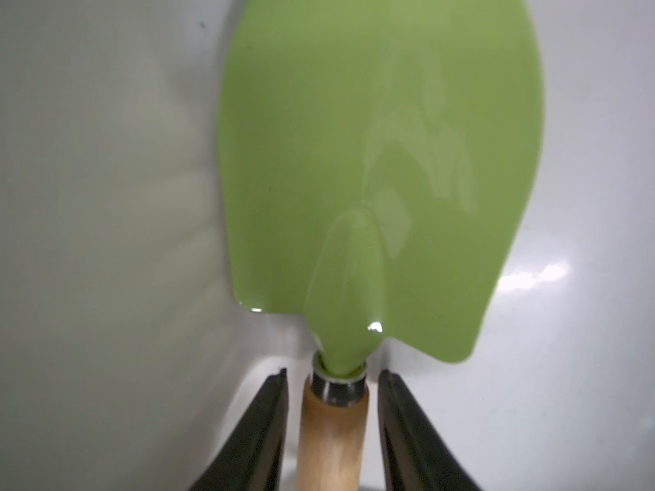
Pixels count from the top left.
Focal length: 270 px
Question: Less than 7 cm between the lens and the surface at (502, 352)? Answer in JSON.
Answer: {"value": false}

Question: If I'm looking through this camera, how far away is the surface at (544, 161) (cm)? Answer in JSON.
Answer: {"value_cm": 6.1}

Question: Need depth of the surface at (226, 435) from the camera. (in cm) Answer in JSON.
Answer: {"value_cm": 11.0}

